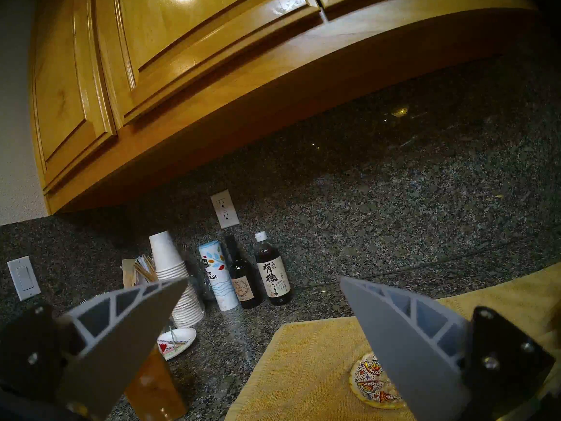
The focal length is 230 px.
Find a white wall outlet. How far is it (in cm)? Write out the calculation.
Pixel: (223, 205)
Endpoints: (218, 192), (230, 226)
Size in pixels = √((230 - 218)² + (226 - 192)²) = 36 px
Actual size ≈ 11.1 cm
Depth = focal length × actual size / size in pixels = 230 × 11.1 / 36 = 70.9 cm
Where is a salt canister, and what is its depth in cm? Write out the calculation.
Pixel: (214, 262)
Endpoints: (207, 243), (231, 308)
Size in pixels = √((231 - 207)² + (308 - 243)²) = 69 px
Actual size ≈ 21.2 cm
Depth = focal length × actual size / size in pixels = 230 × 21.2 / 69 = 70.7 cm
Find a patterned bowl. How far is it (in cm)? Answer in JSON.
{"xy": [371, 385], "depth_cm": 27.4}
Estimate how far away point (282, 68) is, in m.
0.339
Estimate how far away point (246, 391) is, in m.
0.350
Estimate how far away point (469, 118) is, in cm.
46.5
